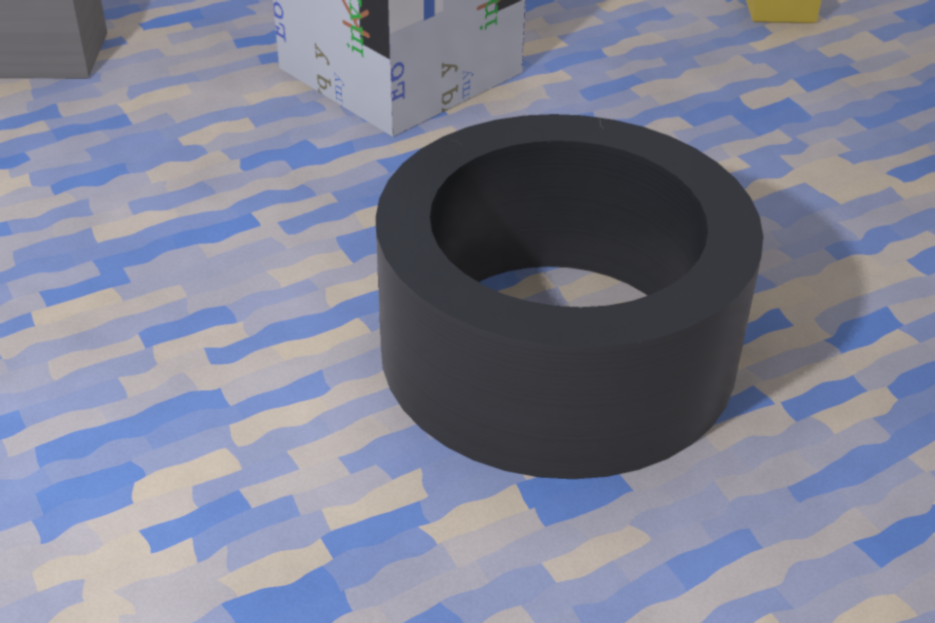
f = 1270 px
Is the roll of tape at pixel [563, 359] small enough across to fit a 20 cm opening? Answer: Yes
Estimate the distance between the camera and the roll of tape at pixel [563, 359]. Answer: About 31.2 cm from the camera.
